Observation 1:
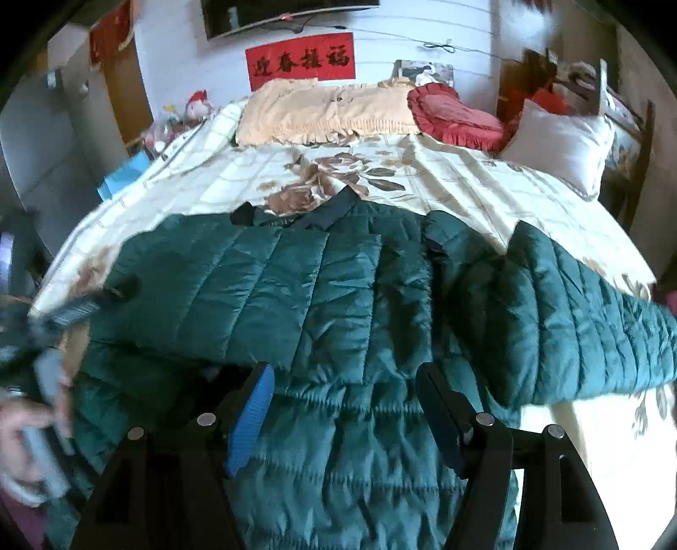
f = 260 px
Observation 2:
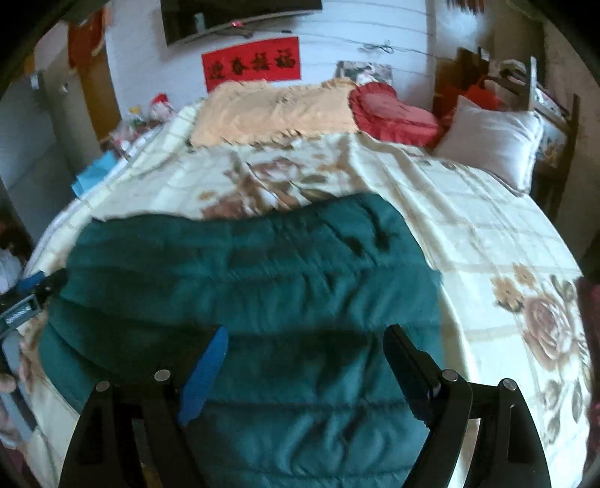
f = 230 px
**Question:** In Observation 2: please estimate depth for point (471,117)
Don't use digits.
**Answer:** Five hundred three millimetres

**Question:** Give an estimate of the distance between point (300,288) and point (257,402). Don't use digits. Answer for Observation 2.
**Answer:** Seventy-four millimetres

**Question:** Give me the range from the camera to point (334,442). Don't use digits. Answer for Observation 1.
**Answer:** One hundred forty-two millimetres

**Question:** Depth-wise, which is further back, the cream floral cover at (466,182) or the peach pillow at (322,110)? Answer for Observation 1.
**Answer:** The peach pillow

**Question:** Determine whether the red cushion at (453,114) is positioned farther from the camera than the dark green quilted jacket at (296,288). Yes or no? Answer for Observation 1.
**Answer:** Yes

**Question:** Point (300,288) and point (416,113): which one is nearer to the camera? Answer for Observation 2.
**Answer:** Point (300,288)

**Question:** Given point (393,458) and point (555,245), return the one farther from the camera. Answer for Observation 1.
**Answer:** Point (555,245)

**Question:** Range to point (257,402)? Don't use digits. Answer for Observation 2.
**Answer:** One hundred ten millimetres

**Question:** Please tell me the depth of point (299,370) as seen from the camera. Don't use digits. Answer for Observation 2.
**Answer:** One hundred eighteen millimetres

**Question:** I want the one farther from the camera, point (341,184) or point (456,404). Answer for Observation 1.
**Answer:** Point (341,184)

